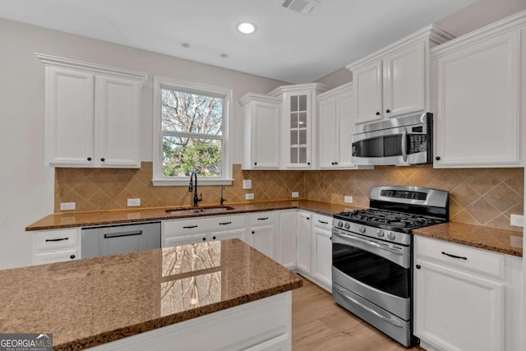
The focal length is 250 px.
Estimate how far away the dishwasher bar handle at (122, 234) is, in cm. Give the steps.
Endpoints: (103, 236), (142, 232)
Physical span: about 36.3 cm
Span in pixels = sqrt((142 - 103)^2 + (236 - 232)^2) = 39 px
Depth = focal length * physical span / span in pixels = 250 * 36.3 / 39 = 232.7 cm
